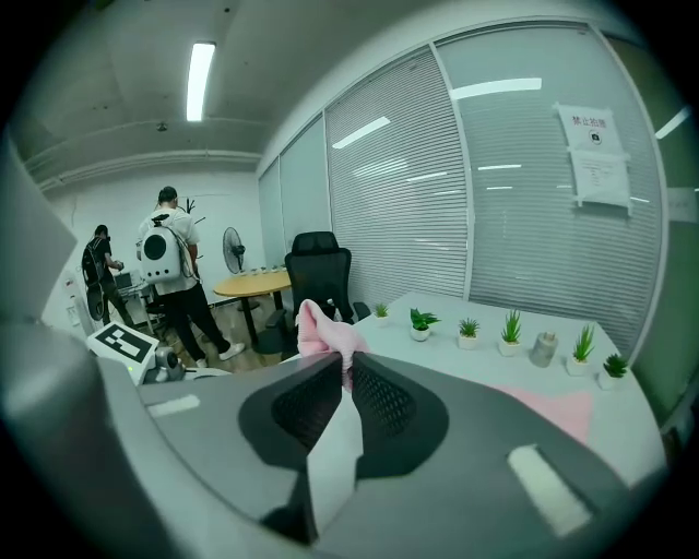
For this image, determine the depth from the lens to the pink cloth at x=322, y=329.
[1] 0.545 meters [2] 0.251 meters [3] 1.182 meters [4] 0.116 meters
4
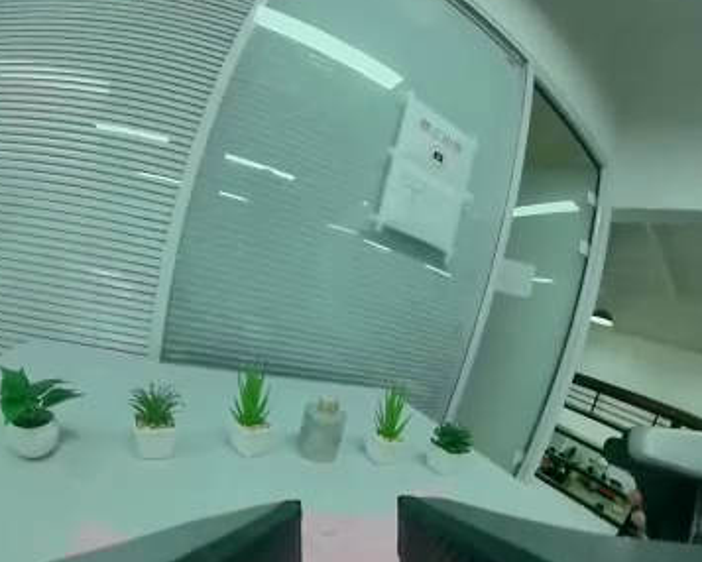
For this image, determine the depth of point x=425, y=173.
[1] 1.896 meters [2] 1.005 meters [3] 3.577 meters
2
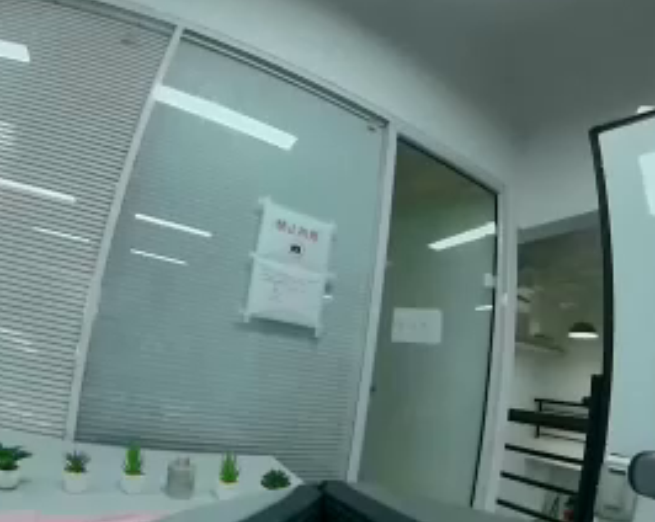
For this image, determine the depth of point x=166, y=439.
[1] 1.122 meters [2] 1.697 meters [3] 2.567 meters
1
